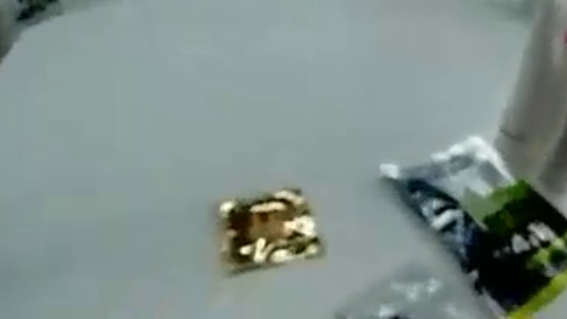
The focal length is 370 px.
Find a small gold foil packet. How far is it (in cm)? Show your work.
Position in the image: (268, 227)
Endpoints: (224, 238), (314, 220)
Apparent size = √((314 - 224)² + (238 - 220)²) = 92 px
Actual size ≈ 6.3 cm
Distance = focal length · actual size / apparent size = 370 · 6.3 / 92 = 25.3 cm
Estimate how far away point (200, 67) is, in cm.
44.9
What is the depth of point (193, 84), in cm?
41.2
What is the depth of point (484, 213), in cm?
25.3
